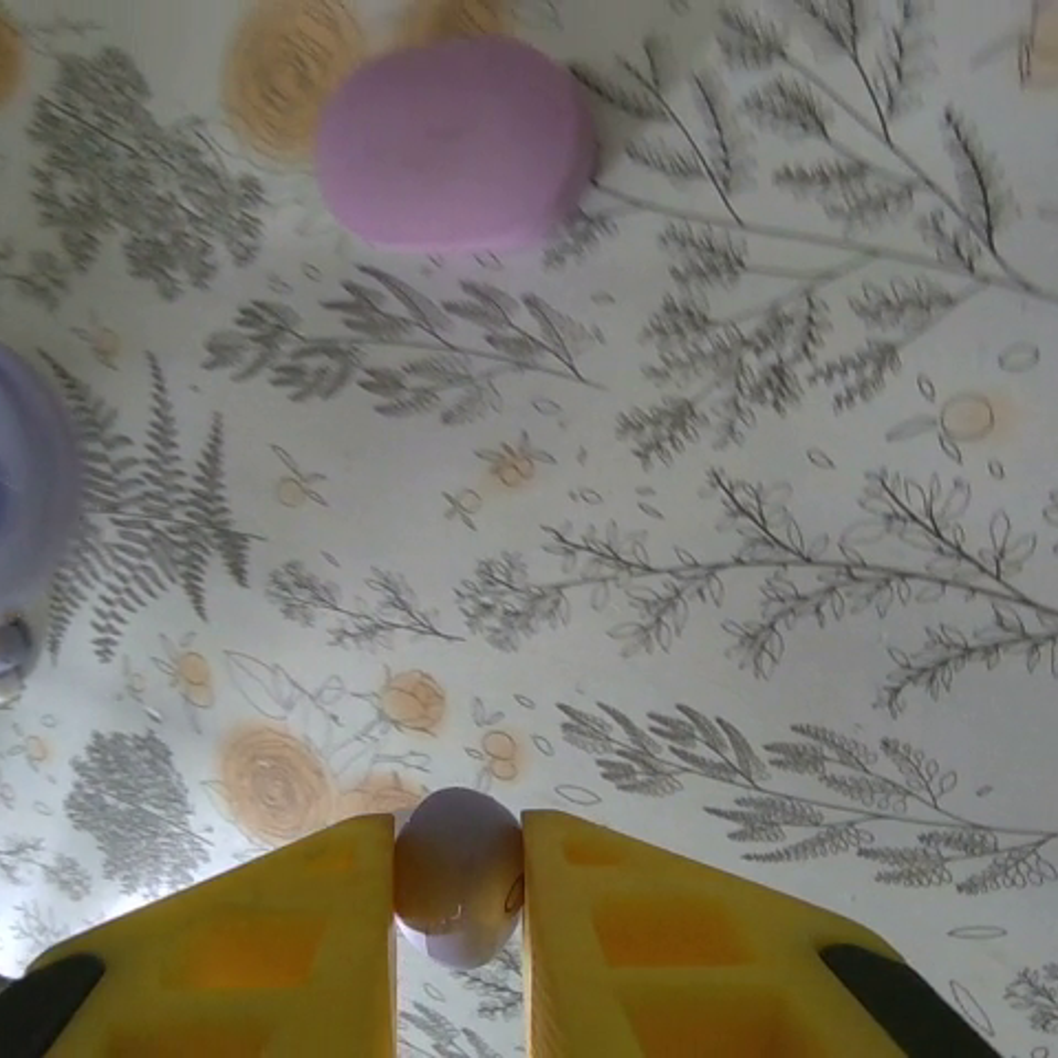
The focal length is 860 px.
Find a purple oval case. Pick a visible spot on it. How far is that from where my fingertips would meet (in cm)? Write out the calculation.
Where the fingertips would meet: at (458, 856), depth: about 9.3 cm
Purple oval case: at (457, 144), depth: about 17.2 cm
Forward = object depth - fingertip depth = 17.2 - 9.3 = 7.9 cm
Right of the fingertips: about 0.1 cm
Down from the fingertips: about -11.3 cm
Total distance = sqrt(forward^2 + right^2 + down^2) = sqrt(7.9^2 + 0.1^2 + (-11.3)^2) = 13.8 cm
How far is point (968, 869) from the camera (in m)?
0.184
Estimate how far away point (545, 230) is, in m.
0.194
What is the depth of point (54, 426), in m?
0.102
